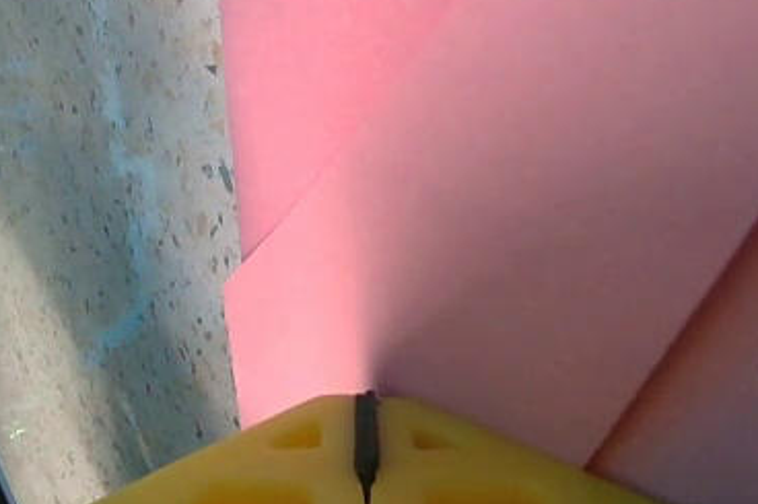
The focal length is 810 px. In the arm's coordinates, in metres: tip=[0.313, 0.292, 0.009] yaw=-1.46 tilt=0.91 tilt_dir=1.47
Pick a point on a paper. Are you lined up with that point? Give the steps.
Paper: pixel (528, 217)
Where the gripper would land if it went straight down: (403, 424)
Gap right in the image: about 0.018 m
Gap up in the image: about 0.032 m
Image right, in the arm's axes = (cos(yaw), sin(yaw)) = (cos(-1.46), sin(-1.46)) = (0.111, -0.994)
Image up, in the arm's axes = (-sin(yaw), cos(yaw)) = (0.994, 0.111)
Move = gap right * image right + gap up * image up = 0.018 * (0.111, -0.994) + 0.032 * (0.994, 0.111) = (0.034, -0.014) m
Goal = tip + move = (0.313, 0.292) + (0.034, -0.014) = (0.347, 0.278) m
Distance to move = sqrt(0.034^2 + (-0.014)^2) = 0.037 m
Lined up (within 0.02 m)? 0.037 >= 0.02, so no
